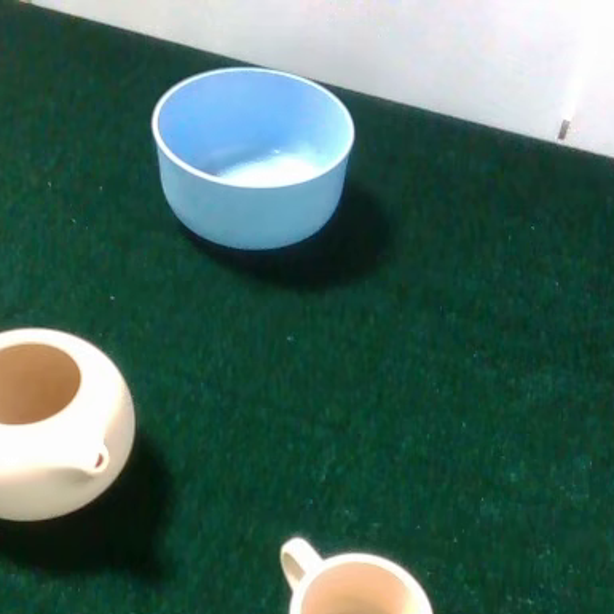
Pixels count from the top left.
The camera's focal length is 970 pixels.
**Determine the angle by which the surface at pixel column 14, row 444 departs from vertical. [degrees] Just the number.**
63

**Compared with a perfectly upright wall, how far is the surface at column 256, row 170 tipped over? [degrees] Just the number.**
80

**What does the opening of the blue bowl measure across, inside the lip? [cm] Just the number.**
10.8

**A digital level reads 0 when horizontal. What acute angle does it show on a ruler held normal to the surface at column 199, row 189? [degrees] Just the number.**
8

